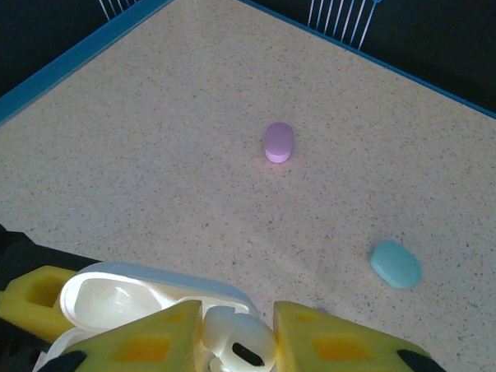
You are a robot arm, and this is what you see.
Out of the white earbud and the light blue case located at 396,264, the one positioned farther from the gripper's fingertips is the light blue case.
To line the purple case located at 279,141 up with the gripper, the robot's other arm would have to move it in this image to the left.
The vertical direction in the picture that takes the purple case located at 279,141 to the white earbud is down.
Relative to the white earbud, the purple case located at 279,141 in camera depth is farther.
